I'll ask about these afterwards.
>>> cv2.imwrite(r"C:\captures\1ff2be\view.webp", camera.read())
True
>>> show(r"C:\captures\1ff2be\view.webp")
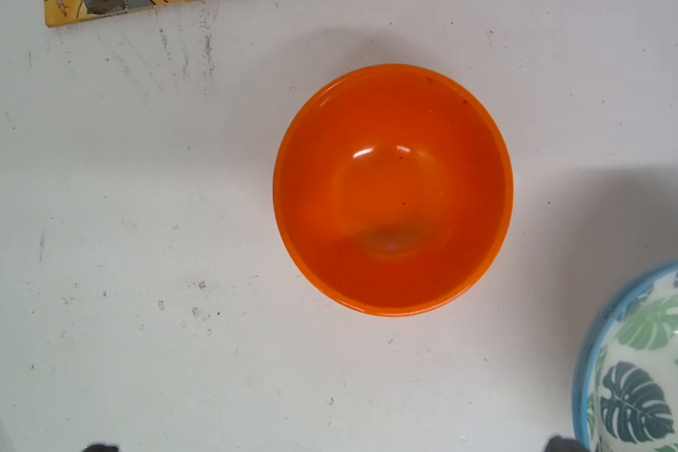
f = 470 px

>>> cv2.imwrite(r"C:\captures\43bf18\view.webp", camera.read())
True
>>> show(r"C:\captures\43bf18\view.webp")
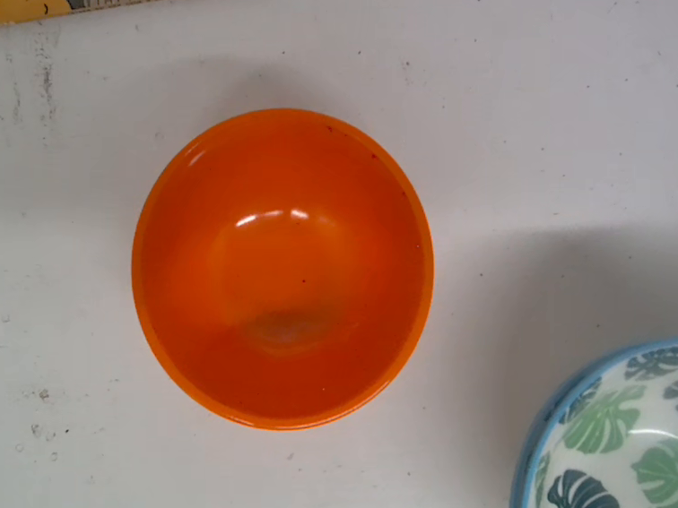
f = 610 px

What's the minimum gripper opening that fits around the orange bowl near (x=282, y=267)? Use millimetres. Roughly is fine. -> 111 mm
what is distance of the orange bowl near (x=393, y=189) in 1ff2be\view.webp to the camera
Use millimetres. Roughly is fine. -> 266 mm
